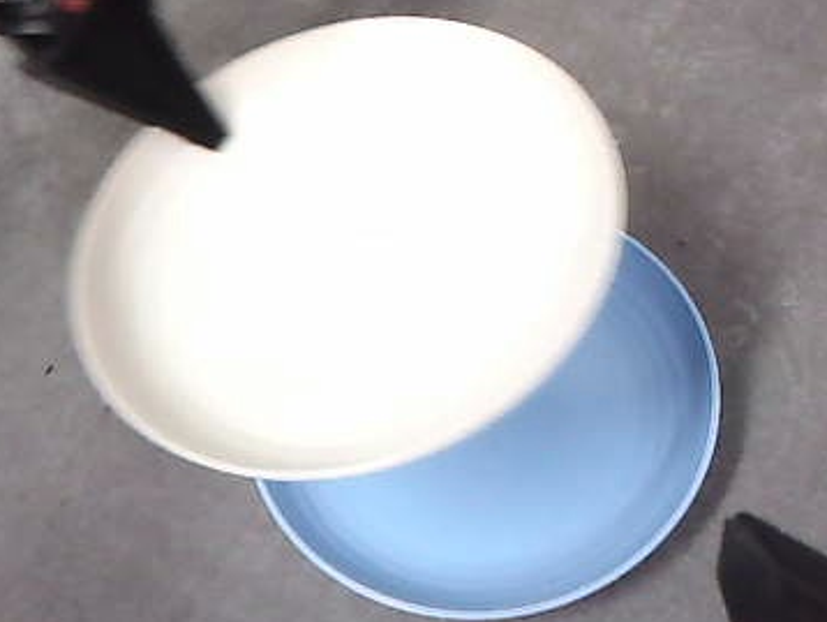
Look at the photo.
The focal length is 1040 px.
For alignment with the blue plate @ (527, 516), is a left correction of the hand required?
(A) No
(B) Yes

A

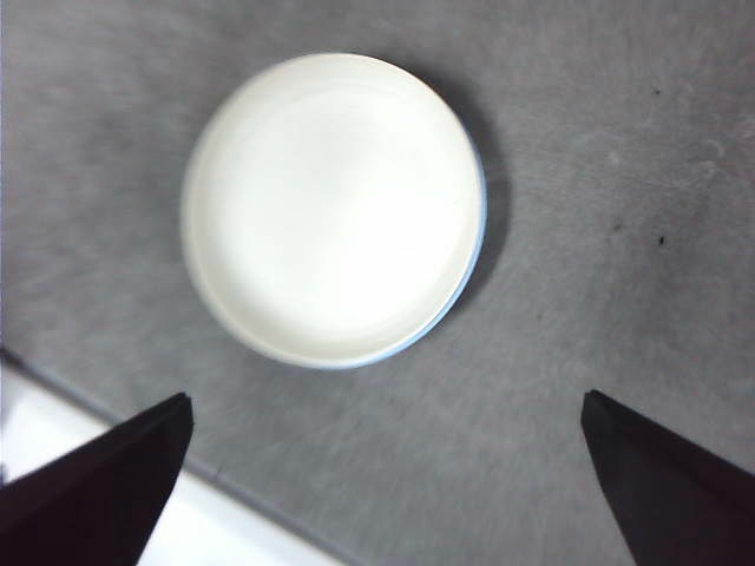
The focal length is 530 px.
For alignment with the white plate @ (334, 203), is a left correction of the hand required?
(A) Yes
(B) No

A

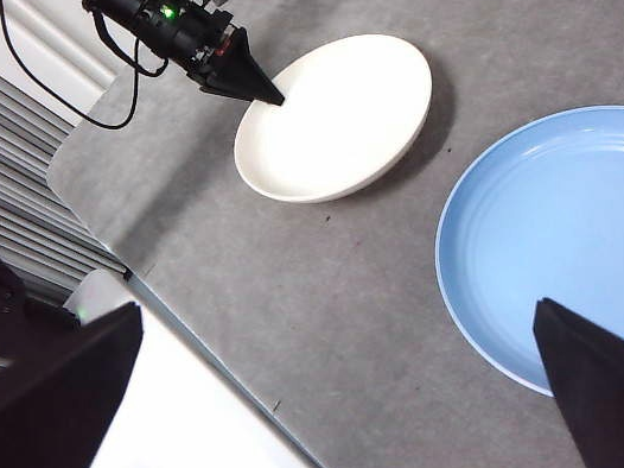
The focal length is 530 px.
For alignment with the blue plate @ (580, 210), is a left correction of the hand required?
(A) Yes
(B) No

B

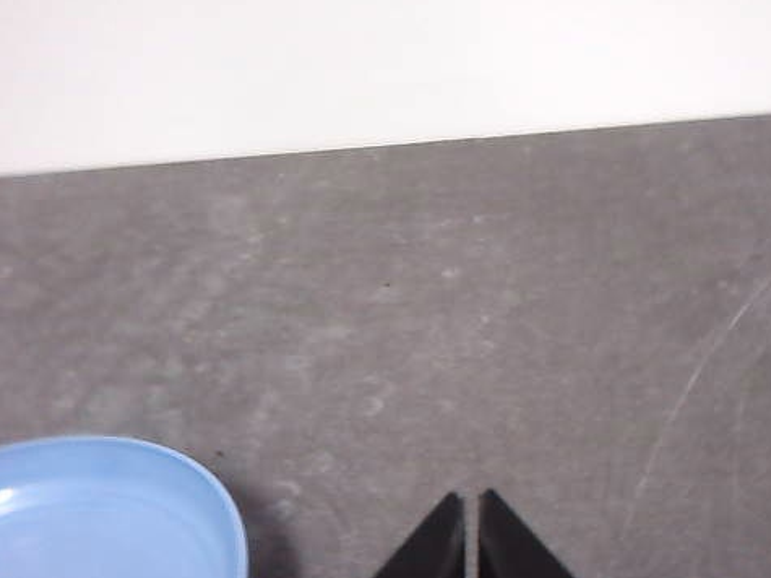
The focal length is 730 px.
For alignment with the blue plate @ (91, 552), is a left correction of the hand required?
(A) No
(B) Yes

B

